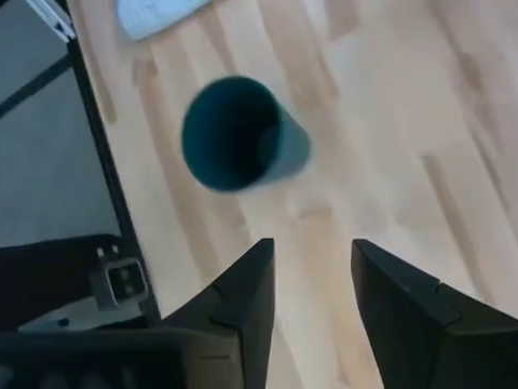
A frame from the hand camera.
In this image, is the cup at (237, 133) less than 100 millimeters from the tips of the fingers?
no
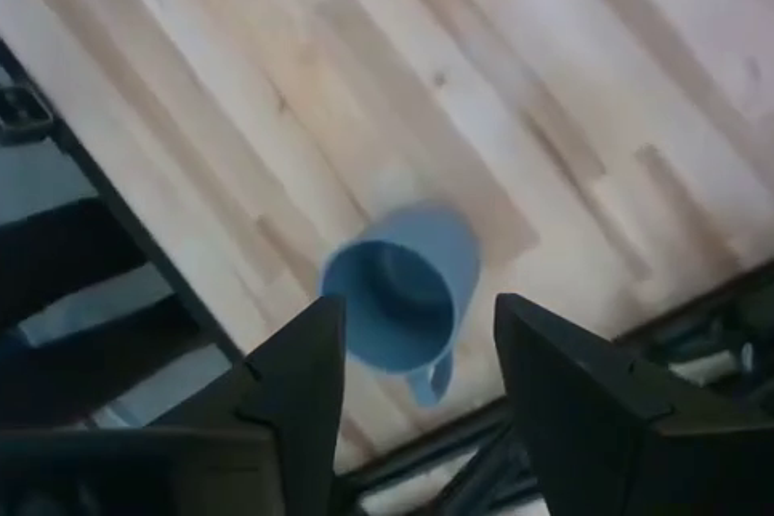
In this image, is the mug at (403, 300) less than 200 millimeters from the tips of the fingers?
no
